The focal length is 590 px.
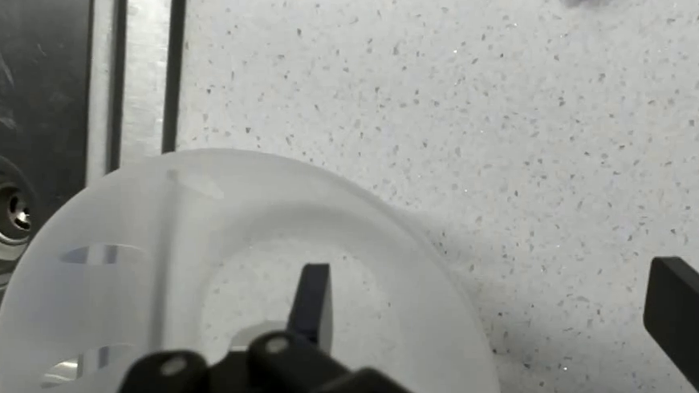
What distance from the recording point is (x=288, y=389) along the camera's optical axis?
99mm

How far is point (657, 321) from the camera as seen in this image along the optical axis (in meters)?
0.15

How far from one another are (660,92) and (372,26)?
0.14 metres

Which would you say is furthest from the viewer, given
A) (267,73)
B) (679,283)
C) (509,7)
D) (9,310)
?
(267,73)

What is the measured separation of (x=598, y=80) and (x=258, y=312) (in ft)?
0.67

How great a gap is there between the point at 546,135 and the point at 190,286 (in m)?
0.20

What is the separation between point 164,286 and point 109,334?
3.5 centimetres

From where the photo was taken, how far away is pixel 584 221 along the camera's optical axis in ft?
0.90

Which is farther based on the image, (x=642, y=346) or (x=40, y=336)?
(x=642, y=346)

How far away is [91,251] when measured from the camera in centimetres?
25.4

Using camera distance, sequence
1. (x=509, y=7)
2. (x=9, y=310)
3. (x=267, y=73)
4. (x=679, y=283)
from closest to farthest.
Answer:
(x=679, y=283) → (x=9, y=310) → (x=509, y=7) → (x=267, y=73)

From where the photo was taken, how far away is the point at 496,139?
277 mm

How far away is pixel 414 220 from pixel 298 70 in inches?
3.66

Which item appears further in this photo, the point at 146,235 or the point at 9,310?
the point at 146,235

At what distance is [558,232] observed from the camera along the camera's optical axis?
10.90 inches

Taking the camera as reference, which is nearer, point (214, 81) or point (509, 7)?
point (509, 7)

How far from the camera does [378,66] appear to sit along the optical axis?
283mm

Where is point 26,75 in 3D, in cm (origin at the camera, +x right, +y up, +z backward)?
(-18.9, 7.1, -35.7)

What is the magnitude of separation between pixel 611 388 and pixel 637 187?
0.330 feet

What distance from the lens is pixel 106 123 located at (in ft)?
1.03

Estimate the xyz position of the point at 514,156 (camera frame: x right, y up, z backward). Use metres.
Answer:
(0.079, 0.019, -0.276)

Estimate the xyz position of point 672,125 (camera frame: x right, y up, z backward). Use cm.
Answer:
(14.7, 3.2, -26.1)

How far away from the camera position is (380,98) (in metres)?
0.28
